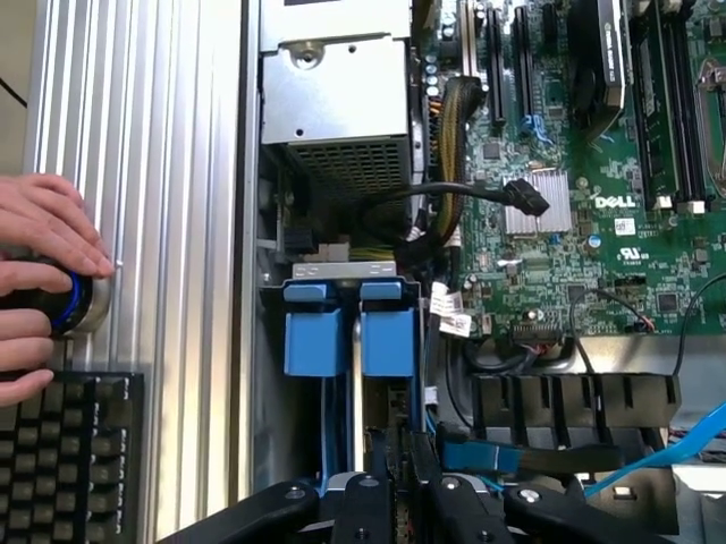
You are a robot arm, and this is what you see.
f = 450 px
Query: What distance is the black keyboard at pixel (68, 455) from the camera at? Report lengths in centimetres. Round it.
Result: Estimated at 32 centimetres.
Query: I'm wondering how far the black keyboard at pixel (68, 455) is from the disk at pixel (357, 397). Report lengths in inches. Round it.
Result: About 10 inches, straight-line.
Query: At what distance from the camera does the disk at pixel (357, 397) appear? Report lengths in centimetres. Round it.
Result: Close to 19 centimetres.
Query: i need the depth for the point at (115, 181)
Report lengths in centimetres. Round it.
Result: Roughly 39 centimetres.
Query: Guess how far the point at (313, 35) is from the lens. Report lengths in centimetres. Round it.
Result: It's roughly 19 centimetres from the lens.
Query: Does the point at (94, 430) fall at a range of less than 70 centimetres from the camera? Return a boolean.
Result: true
